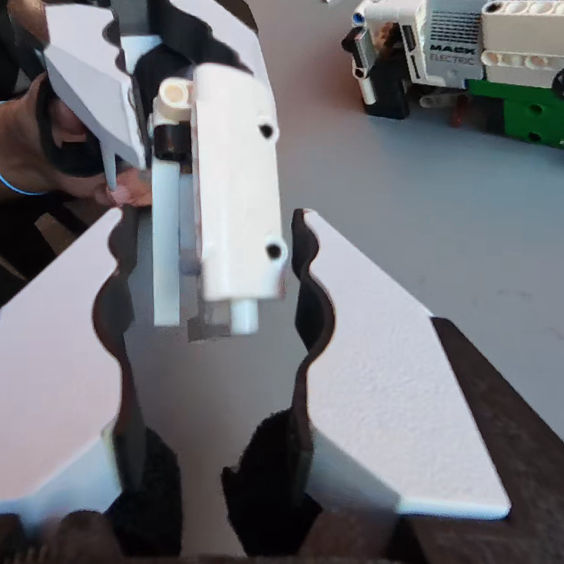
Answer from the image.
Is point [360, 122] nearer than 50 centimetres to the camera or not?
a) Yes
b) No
a)
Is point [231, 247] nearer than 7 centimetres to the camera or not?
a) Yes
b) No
b)
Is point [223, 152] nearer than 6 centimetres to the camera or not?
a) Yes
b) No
b)
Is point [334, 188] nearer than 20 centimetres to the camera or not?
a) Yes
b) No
b)
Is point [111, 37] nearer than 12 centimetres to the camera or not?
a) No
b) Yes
a)
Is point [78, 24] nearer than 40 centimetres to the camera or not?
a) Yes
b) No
a)
